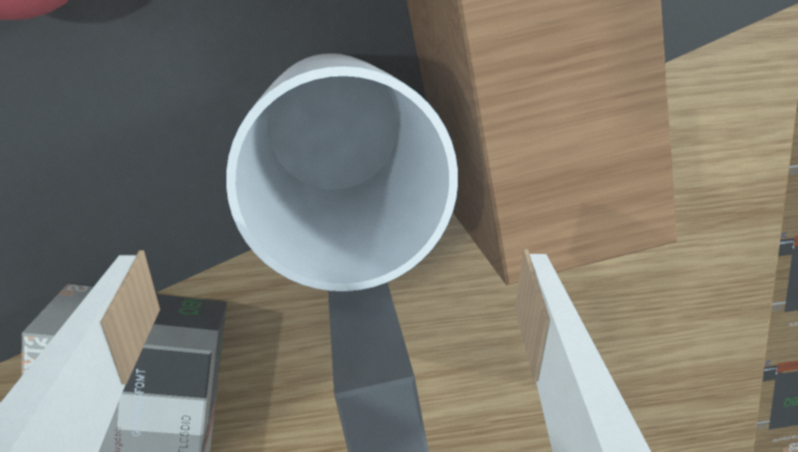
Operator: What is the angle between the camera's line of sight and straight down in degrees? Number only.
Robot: 20
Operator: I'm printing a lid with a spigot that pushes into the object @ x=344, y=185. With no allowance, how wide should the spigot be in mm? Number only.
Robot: 50
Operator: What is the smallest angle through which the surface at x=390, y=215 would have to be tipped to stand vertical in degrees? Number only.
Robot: 1
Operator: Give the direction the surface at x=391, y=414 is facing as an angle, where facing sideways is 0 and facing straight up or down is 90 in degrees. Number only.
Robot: 90
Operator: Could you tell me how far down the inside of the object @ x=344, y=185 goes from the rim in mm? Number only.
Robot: 86
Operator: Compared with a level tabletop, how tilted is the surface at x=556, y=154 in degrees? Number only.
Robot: 0
